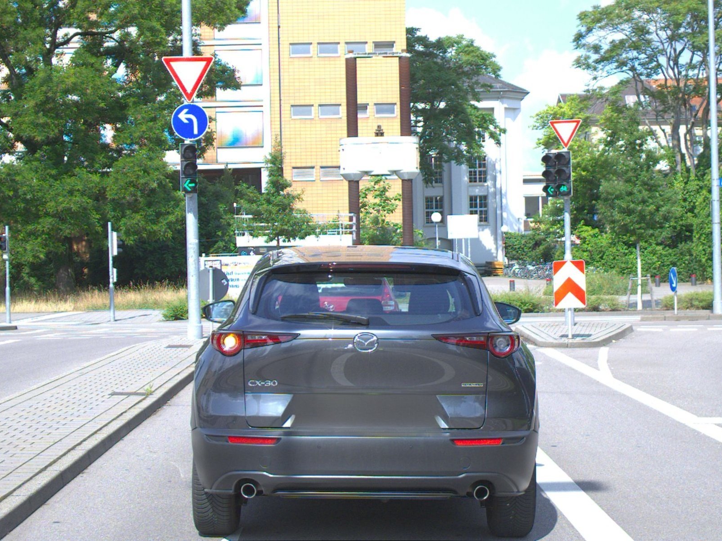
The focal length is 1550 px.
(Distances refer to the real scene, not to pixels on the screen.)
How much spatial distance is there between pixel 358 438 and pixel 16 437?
16.3ft

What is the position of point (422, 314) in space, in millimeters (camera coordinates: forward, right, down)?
(7892, 312, 221)

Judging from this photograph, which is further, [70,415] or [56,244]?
[56,244]

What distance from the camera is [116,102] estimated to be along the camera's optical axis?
63.0 meters

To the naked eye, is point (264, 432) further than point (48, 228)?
No

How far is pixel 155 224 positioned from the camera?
64.4 metres

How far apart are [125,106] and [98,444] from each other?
55.2 m

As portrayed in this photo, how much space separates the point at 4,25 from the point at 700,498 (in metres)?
54.9

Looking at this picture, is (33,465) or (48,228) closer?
(33,465)

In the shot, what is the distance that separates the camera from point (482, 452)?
23.9ft

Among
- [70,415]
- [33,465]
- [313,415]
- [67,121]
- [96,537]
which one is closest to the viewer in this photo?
[313,415]

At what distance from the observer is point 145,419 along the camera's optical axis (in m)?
12.9

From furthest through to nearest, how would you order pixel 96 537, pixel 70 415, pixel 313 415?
pixel 70 415 → pixel 96 537 → pixel 313 415

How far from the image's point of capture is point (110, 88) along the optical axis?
63.3 meters

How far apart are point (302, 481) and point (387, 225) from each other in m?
67.9

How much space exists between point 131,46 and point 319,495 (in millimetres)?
68630

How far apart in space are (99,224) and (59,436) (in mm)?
53259

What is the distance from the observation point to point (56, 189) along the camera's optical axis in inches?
2442

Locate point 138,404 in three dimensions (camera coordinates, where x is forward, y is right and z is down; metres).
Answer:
(14.02, -2.02, 1.21)

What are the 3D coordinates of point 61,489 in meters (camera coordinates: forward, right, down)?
(9.30, -1.80, 1.31)

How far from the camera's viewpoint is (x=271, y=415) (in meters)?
7.37

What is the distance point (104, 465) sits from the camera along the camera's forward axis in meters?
10.7

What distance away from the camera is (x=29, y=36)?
62.6 meters
